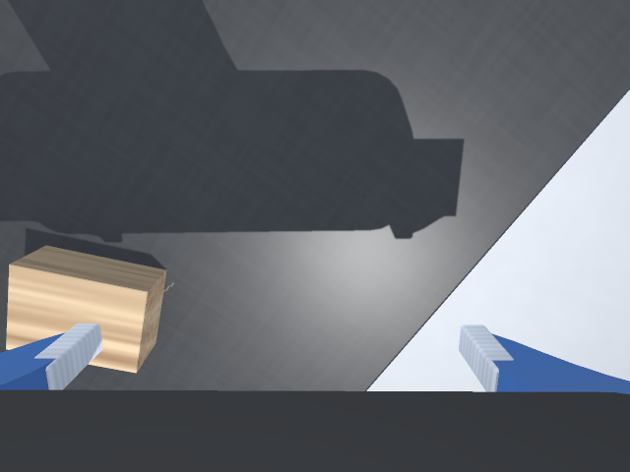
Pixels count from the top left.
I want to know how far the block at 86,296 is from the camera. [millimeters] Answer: Close to 155 mm.
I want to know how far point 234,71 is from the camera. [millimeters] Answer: Close to 157 mm.
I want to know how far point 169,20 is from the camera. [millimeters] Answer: Close to 151 mm.
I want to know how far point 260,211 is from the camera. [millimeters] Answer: Close to 172 mm.
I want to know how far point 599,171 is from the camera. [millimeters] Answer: Close to 940 mm.
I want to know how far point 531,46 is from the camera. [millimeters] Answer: Close to 157 mm.
